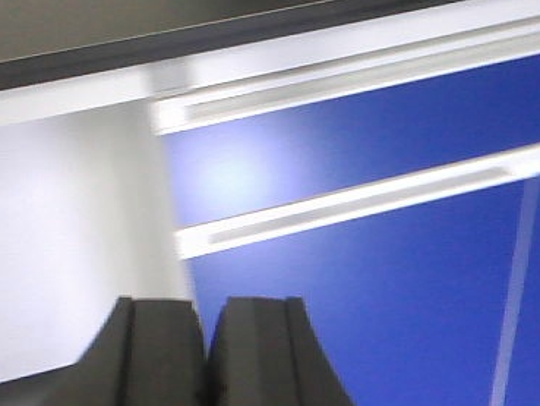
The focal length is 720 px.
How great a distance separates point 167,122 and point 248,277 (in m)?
0.197

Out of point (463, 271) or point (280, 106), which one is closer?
point (280, 106)

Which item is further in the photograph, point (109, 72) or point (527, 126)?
point (527, 126)

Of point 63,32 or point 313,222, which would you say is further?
point 313,222

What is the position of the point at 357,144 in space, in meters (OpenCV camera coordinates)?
(0.083, -0.056, 0.692)

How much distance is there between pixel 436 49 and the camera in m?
0.651

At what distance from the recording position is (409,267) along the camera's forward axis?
0.807 m

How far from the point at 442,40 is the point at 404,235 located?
220mm

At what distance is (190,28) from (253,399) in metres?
0.491

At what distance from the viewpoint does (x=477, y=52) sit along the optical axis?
0.671 metres

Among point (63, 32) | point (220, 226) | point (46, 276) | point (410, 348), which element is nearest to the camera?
point (63, 32)

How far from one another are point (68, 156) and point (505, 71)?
0.648m

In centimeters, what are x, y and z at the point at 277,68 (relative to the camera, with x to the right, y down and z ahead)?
(0.6, -11.3, 60.0)

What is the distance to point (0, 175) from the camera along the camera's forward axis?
105.5 centimetres

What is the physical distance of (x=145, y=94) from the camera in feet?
1.959

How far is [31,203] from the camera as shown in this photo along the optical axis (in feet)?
3.594

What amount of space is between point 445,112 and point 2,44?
0.408 meters

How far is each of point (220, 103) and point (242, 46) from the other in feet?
0.211

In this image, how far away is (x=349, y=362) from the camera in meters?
0.835

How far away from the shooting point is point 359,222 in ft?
2.475

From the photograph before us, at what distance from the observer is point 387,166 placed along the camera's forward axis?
28.33 inches

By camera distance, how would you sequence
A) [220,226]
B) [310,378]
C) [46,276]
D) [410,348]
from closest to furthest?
[310,378] → [220,226] → [410,348] → [46,276]

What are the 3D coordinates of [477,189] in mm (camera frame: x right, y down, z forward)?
(216, -15, 778)
